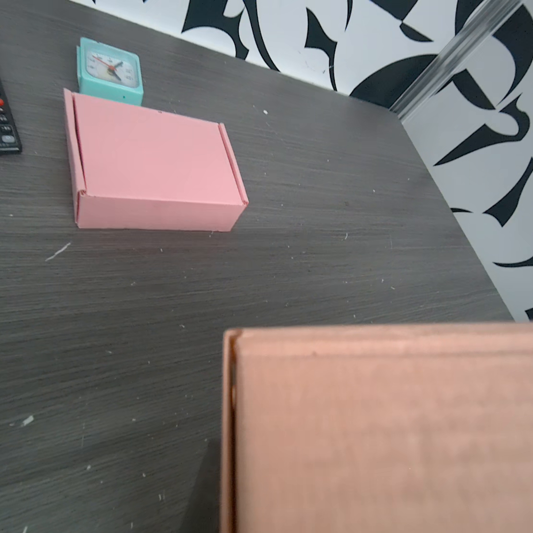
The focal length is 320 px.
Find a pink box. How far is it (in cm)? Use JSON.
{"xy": [157, 175], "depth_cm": 28.1}
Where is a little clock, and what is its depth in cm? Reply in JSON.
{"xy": [108, 67], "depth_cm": 33.2}
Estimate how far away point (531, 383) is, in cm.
5.8
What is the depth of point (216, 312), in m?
0.297
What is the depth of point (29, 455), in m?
0.196
